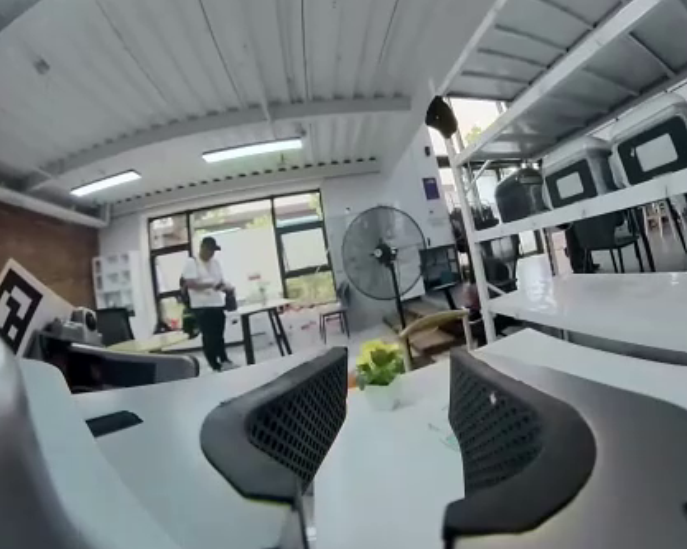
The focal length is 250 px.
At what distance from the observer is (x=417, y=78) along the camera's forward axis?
84.62 inches

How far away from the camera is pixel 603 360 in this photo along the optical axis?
375 millimetres

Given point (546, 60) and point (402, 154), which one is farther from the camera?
point (402, 154)

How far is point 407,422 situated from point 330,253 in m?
4.147

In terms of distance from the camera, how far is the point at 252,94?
7.239 ft

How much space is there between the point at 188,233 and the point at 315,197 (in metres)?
2.574

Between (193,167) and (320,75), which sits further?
(193,167)

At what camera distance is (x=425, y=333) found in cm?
264.6

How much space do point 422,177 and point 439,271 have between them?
194.5cm

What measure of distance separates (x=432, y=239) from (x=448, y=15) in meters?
3.751

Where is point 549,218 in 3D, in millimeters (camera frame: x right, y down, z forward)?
(676, -166, 634)

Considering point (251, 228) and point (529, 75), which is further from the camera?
point (251, 228)

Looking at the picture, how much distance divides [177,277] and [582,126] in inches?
232.44

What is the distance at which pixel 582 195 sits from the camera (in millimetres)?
597

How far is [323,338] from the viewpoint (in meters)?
3.803

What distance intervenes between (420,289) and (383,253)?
244.9 cm

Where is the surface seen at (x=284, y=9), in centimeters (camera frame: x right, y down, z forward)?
(-56.1, -191.3, 124.4)

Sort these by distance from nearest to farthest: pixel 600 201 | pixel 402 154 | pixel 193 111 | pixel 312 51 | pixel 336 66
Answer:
pixel 600 201 → pixel 312 51 → pixel 336 66 → pixel 193 111 → pixel 402 154

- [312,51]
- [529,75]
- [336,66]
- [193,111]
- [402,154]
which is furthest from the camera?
[402,154]

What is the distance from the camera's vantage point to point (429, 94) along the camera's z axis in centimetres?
212.3

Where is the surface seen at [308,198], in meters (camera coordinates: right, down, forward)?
(-0.697, -1.439, 4.690)

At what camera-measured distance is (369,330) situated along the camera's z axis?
12.434 feet

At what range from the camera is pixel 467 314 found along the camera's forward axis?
3.553ft
